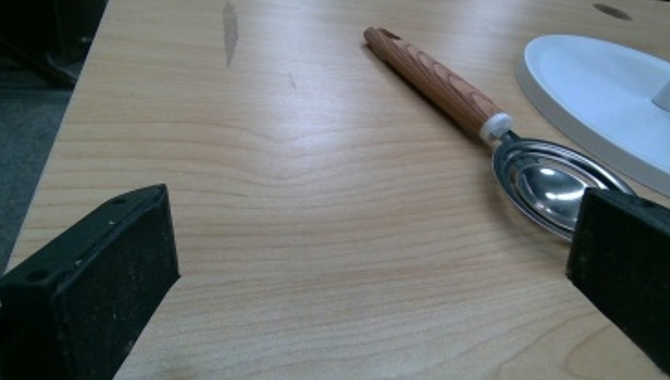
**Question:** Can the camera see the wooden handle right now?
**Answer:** yes

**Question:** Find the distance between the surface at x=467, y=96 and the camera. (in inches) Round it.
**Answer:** Maybe 9 inches.

